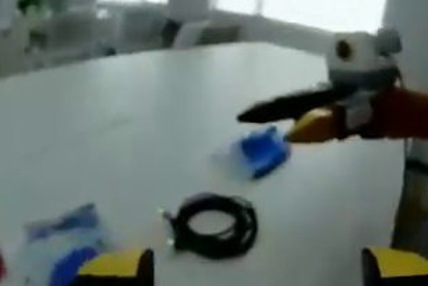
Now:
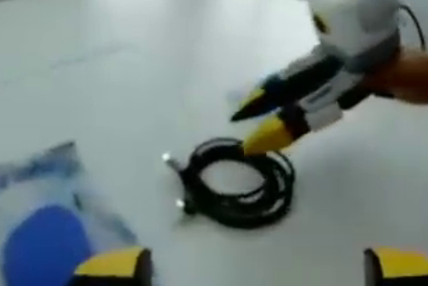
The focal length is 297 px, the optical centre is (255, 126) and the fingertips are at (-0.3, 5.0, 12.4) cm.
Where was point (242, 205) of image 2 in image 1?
[218, 241]
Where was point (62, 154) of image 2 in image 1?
[85, 212]
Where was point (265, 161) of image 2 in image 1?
[237, 207]
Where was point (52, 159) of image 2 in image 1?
[78, 216]
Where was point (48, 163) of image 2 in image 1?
[75, 219]
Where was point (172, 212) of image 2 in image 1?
[166, 249]
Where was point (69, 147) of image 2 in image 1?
[90, 207]
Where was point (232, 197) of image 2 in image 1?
[210, 236]
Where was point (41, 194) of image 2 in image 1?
[73, 240]
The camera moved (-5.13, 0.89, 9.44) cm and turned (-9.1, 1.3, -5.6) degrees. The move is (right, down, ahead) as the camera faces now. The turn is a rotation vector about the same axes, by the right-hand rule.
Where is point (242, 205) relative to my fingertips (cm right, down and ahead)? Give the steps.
Match in image 1: (218, 241)
Lens distortion: too large to triangulate
Depth ≈ 24.8 cm
Right of the camera ≈ -1.1 cm
Down from the camera ≈ 6.8 cm
From the fingertips = (right, down, depth) - fingertips = (-1.1, 6.8, 24.8) - (-0.3, 5.0, 12.4) = (-0.8, 1.8, 12.4) cm
Between the fingers? no
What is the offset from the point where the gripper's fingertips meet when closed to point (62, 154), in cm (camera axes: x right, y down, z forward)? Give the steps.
Match in image 1: (85, 212)
Lens distortion: too large to triangulate
Depth ≈ 21.8 cm
Right of the camera ≈ -16.9 cm
Down from the camera ≈ 2.4 cm
From the fingertips = (right, down, depth) - fingertips = (-16.9, 2.4, 21.8) - (-0.3, 5.0, 12.4) = (-16.6, -2.6, 9.4) cm
Between the fingers? no
